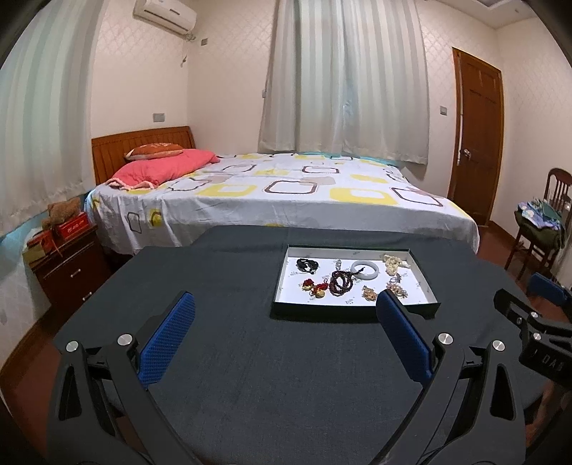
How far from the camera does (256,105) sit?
1.940 m

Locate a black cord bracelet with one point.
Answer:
(306, 265)

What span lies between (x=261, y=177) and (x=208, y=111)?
1487 mm

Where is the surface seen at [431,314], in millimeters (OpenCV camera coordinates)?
(290, 167, 347)

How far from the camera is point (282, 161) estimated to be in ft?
5.519

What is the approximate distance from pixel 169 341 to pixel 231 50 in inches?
101.37

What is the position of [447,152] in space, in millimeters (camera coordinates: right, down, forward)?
(1685, -828, 1749)

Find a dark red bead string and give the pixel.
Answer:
(341, 283)

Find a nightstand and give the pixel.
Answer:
(72,265)

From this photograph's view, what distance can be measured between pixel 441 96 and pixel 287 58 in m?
1.594

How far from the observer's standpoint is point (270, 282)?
0.473 metres

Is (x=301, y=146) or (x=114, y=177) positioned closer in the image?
(x=114, y=177)

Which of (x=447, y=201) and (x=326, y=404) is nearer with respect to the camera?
(x=326, y=404)

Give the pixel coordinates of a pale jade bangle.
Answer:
[365,269]

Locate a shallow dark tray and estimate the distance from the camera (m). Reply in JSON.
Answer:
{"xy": [354, 310], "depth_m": 0.356}

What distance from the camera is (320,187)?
0.938 metres

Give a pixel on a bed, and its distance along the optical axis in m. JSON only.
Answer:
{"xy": [286, 193], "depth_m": 0.866}

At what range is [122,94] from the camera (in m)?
1.123

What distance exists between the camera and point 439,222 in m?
0.678

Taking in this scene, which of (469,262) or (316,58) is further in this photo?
(316,58)

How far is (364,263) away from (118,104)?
194.0 centimetres

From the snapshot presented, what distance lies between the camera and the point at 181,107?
6.309 feet

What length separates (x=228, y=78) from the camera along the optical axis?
183.3 centimetres
